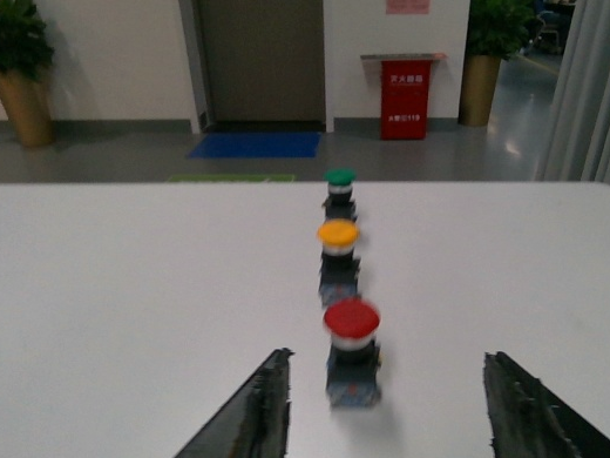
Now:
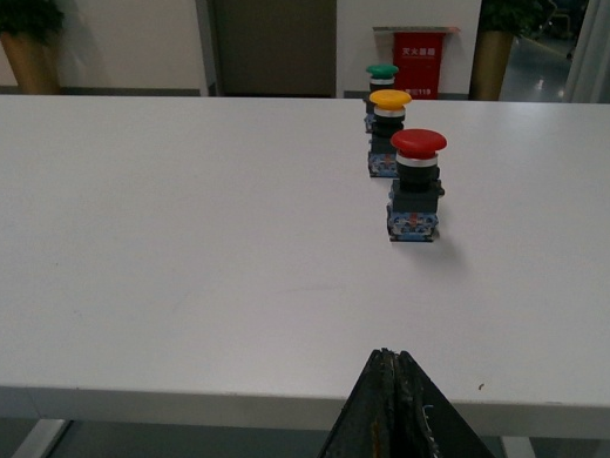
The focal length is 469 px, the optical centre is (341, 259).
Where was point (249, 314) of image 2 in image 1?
out of view
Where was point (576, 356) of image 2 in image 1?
out of view
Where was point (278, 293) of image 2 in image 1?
out of view
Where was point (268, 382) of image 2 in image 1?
out of view
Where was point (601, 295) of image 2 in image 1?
out of view
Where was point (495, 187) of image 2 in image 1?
[449, 316]
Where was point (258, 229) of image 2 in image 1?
[197, 391]
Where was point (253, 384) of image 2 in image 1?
out of view
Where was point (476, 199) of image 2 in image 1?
[427, 336]
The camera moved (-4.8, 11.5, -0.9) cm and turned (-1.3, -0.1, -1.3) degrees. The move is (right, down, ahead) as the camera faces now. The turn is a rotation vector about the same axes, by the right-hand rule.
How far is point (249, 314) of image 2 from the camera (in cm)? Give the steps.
Same point in image 1: out of view, so can't triangulate
Depth ≈ 28.2 cm
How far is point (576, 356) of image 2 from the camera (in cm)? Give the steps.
Same point in image 1: out of view, so can't triangulate
Depth ≈ 25.6 cm
